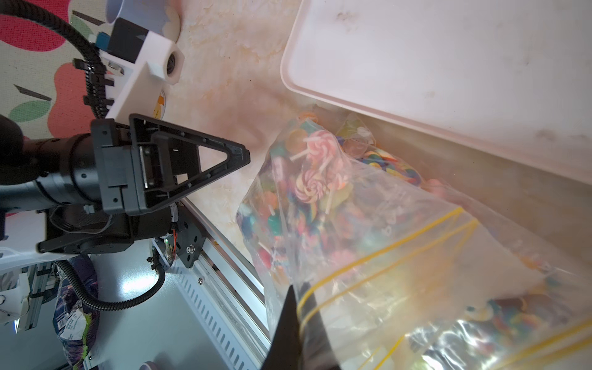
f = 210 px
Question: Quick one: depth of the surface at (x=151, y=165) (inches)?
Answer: 6.6 inches

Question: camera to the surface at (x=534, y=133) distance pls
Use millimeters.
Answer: 151 millimeters

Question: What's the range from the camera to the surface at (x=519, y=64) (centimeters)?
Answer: 15.7 centimeters

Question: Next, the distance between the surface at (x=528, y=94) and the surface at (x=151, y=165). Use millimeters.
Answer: 293 millimeters

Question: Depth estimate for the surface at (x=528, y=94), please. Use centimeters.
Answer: 15.4 centimeters

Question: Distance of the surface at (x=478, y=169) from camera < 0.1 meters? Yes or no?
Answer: no

